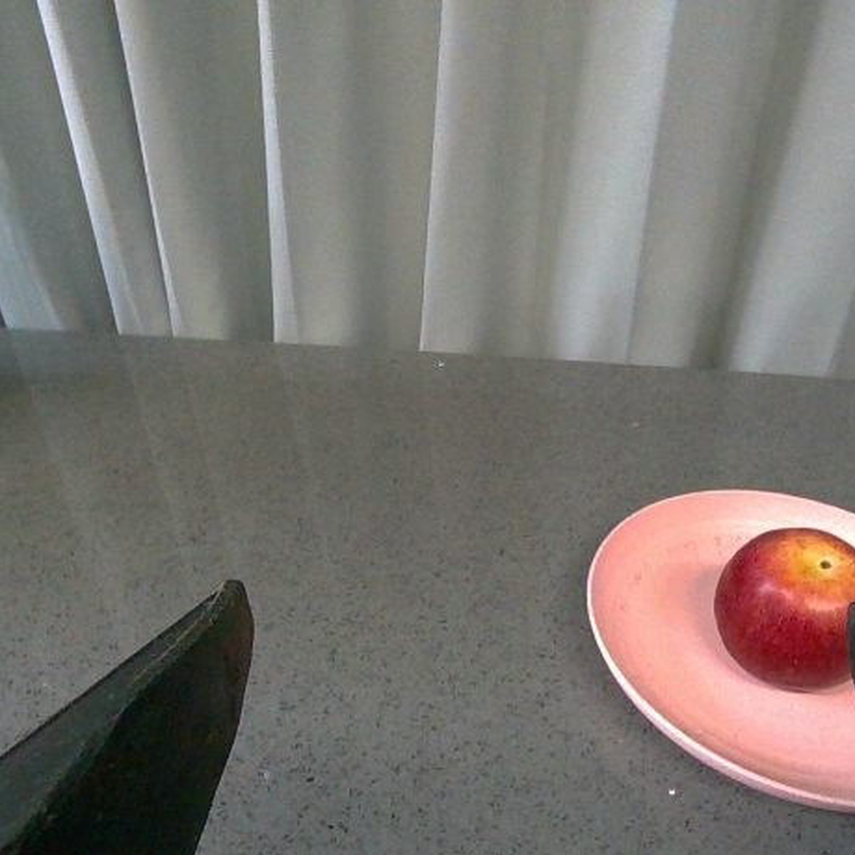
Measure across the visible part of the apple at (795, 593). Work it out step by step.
Physical span ≈ 7.9 cm
Endpoints: (766, 680), (817, 530)
Span in pixels = √((817 - 766)² + (680 - 530)²) = 158 px
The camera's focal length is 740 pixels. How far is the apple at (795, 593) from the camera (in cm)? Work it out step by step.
Distance from the camera = focal length · physical span / span in pixels = 740 · 7.9 / 158 = 37.0 cm
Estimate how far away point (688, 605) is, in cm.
43.7
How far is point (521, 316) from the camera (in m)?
0.736
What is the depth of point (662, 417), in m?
0.643
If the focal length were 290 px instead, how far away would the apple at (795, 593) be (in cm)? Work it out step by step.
Distance from the camera = focal length · physical span / span in pixels = 290 · 7.9 / 158 = 14.5 cm
